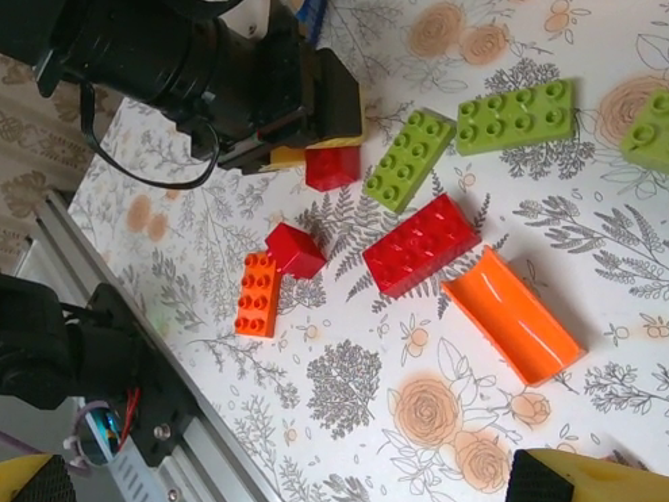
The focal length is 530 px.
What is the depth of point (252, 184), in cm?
44.2
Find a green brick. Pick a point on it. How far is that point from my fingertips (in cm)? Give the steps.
Where the fingertips would meet: at (291, 476), depth: about 9.3 cm
Green brick: at (526, 117), depth: about 29.1 cm
Forward = object depth - fingertip depth = 29.1 - 9.3 = 19.8 cm
Right of the fingertips: about 13.3 cm
Down from the fingertips: about -12.3 cm
Straight-line distance = sqrt(forward^2 + right^2 + down^2) = sqrt(19.8^2 + 13.3^2 + (-12.3)^2) = 26.8 cm
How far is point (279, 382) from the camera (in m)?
0.380
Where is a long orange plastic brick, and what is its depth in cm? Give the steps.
Location: (261, 282)
Edges: (253, 336), (264, 253)
Size in the image = sqrt((264 - 253)^2 + (336 - 253)^2) = 84 px
Physical size: about 6.3 cm
Depth = focal length * physical size / size in the image = 530 * 6.3 / 84 = 39.8 cm
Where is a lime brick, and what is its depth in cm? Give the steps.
Location: (426, 134)
Edges: (380, 202), (437, 118)
Size in the image = sqrt((437 - 380)^2 + (202 - 118)^2) = 102 px
Physical size: about 6.2 cm
Depth = focal length * physical size / size in the image = 530 * 6.2 / 102 = 32.2 cm
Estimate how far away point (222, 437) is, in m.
0.404
